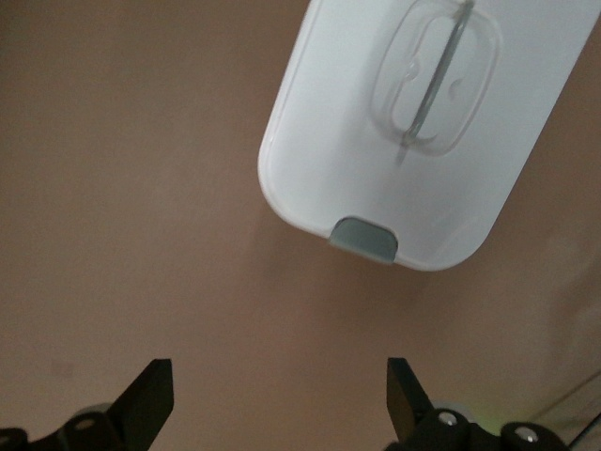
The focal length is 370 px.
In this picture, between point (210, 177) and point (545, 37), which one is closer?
point (545, 37)

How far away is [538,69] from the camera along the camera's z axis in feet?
1.05

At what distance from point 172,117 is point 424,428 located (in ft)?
1.42

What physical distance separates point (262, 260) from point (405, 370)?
1.213ft

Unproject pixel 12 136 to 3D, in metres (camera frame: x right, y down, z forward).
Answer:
(-0.342, -0.109, 0.425)

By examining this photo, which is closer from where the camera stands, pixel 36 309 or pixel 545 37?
pixel 545 37

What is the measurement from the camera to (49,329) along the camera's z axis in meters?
0.48

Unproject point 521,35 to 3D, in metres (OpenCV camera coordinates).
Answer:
(0.189, -0.169, 0.313)

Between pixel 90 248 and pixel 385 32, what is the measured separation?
0.42 meters

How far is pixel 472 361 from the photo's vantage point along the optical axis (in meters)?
0.57

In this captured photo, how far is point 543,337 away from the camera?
0.57m

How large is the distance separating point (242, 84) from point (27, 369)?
0.48m

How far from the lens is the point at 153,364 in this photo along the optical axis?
14.2 cm

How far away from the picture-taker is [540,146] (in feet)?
1.62

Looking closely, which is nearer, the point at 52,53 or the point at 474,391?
the point at 52,53

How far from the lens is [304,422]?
0.56 m

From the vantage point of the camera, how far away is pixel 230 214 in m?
0.47
